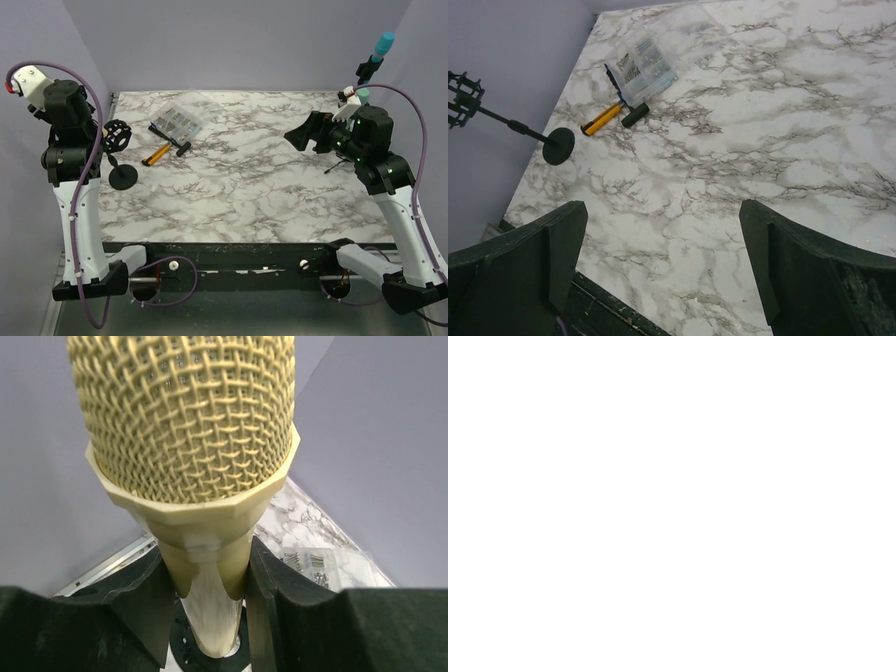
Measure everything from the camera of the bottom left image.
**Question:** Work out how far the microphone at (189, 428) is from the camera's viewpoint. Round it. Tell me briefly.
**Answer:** The microphone at (189, 428) sits 6 cm from the camera.

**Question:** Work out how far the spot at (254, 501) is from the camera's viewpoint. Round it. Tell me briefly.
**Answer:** The spot at (254, 501) sits 7 cm from the camera.

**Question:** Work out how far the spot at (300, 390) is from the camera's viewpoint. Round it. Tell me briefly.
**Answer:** The spot at (300, 390) sits 59 cm from the camera.

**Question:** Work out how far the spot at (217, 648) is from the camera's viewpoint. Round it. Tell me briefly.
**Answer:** The spot at (217, 648) sits 17 cm from the camera.

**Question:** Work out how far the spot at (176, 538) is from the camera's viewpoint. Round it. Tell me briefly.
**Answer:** The spot at (176, 538) sits 7 cm from the camera.

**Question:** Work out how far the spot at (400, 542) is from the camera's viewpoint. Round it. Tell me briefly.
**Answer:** The spot at (400, 542) sits 63 cm from the camera.

